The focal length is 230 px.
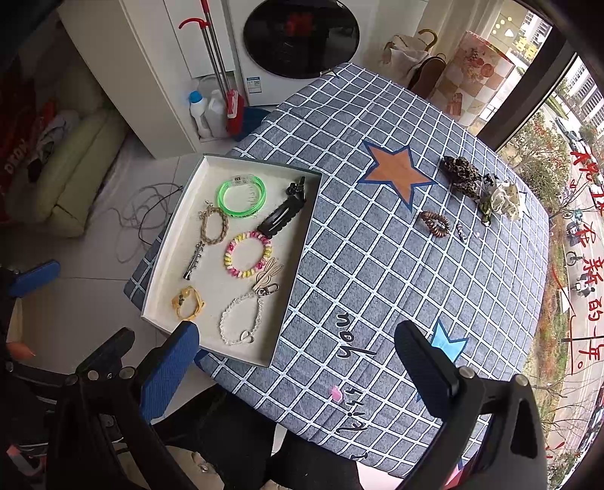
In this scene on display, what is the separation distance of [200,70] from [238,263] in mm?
1128

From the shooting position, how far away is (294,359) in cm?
30.8

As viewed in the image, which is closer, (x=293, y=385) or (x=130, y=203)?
(x=293, y=385)

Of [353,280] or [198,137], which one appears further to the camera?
[198,137]

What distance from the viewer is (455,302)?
32.4 centimetres

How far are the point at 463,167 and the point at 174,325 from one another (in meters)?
0.60

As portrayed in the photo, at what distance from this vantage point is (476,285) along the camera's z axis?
33.0cm

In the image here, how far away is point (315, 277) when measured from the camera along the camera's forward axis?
1.106 ft

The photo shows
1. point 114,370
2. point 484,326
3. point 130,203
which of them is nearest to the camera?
point 114,370

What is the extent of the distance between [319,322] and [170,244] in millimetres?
264

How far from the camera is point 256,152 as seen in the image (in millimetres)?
391

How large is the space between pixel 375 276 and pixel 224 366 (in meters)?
0.26

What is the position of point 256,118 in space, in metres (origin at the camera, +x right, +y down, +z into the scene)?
(-0.202, -0.712, 1.028)

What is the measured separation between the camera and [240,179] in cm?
35.8

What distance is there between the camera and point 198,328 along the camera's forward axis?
0.32 metres

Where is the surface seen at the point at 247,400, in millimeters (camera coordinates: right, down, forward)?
(-72, 212, 292)

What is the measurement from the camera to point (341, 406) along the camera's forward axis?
0.944 ft

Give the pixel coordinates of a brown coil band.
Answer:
[435,223]
